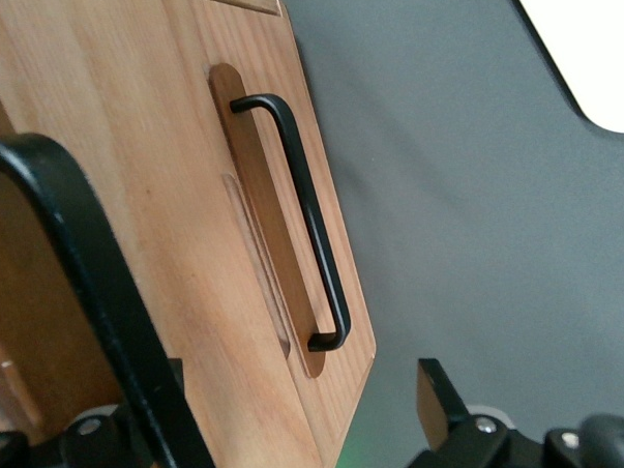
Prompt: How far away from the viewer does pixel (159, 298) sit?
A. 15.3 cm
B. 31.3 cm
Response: A. 15.3 cm

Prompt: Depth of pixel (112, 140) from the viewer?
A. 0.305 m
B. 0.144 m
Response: B. 0.144 m

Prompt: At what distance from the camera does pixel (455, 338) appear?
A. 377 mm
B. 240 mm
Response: A. 377 mm

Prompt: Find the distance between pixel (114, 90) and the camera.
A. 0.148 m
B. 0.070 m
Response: A. 0.148 m

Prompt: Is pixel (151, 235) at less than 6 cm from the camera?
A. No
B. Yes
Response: A. No

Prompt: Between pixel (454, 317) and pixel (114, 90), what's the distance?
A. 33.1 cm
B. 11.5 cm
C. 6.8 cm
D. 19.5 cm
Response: A. 33.1 cm

